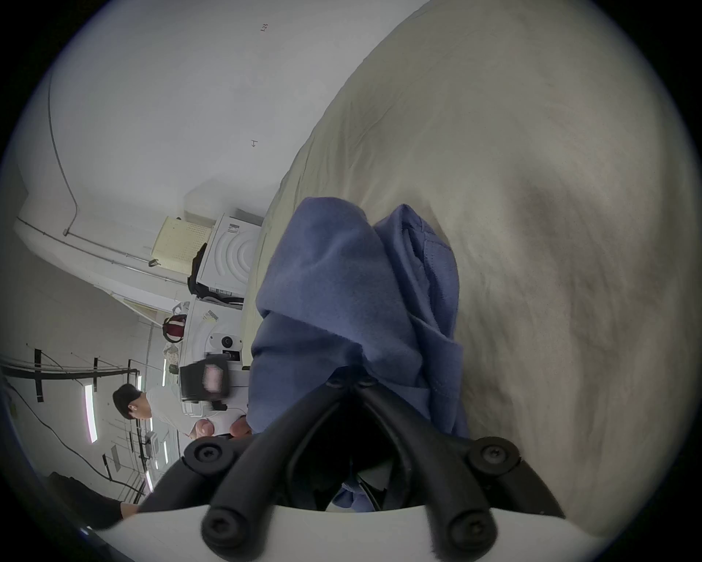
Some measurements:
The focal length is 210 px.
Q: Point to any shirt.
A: column 342, row 304
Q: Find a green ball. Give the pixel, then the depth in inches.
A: I don't see a green ball.
